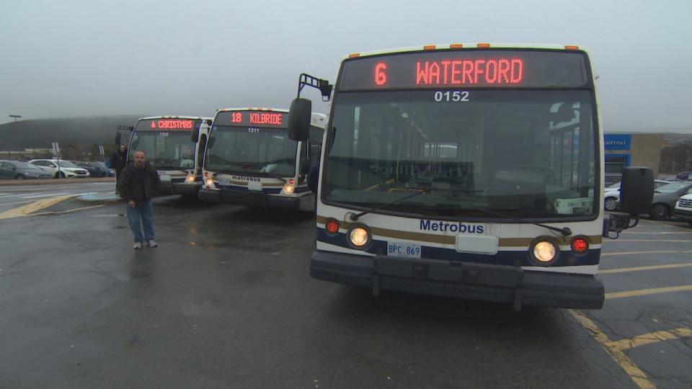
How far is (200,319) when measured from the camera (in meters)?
4.07

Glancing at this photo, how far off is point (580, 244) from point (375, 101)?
2.28 meters

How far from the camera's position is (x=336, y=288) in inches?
199

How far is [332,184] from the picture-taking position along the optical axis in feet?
13.3

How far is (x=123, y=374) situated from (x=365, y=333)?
206cm

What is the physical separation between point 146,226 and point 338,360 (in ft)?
17.3

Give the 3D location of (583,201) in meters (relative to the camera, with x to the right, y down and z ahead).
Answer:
(2.09, 0.06, 3.45)

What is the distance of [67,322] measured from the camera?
3.93 m

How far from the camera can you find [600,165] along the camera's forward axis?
344cm

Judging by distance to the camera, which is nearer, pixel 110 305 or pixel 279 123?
pixel 110 305

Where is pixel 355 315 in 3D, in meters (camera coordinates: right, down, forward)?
(0.10, 1.30, 4.23)

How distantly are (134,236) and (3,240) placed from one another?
2.41 m

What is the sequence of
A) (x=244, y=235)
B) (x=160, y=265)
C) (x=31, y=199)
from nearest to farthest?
(x=160, y=265) < (x=244, y=235) < (x=31, y=199)

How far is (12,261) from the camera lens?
6051 mm

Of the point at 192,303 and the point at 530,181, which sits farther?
the point at 192,303

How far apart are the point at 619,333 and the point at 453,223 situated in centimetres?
223

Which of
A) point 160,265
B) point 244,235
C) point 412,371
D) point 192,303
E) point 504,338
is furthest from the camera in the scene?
point 244,235

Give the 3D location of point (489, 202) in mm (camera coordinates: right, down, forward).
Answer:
(1287, 68, 3516)

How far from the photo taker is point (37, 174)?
2931cm

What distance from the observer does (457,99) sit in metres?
3.70

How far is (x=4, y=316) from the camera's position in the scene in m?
4.04

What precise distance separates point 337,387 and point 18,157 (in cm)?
10044

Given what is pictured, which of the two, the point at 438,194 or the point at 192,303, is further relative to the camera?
the point at 192,303
